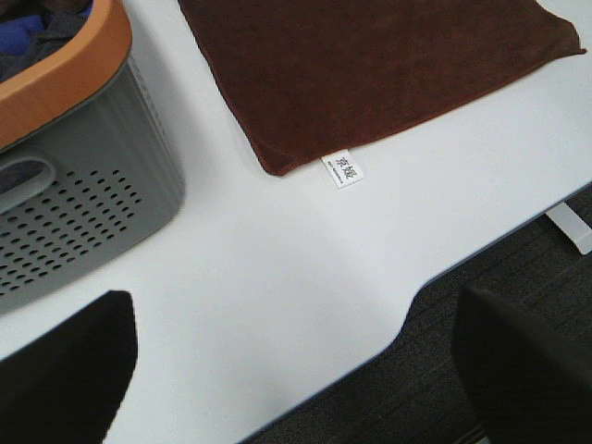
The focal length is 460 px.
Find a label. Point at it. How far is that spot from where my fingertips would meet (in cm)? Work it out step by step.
Where the fingertips would meet: at (294, 321), depth ≈ 12.1 cm
Label: at (342, 166), depth ≈ 39.9 cm
Ahead = object depth - fingertip depth = 39.9 - 12.1 = 27.8 cm
Right of the fingertips ≈ 4.2 cm
Down from the fingertips ≈ -6.2 cm
Distance = √(ahead² + right² + down²) = √(27.8² + 4.2² + (-6.2)²) = 28.8 cm
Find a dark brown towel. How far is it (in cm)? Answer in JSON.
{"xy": [319, 78], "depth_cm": 45.1}
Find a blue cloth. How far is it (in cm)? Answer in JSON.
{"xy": [17, 31], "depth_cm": 41.1}
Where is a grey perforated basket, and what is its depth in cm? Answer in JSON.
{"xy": [91, 184], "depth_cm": 28.6}
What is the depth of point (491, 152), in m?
0.402
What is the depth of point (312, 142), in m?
0.413
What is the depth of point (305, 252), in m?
0.366
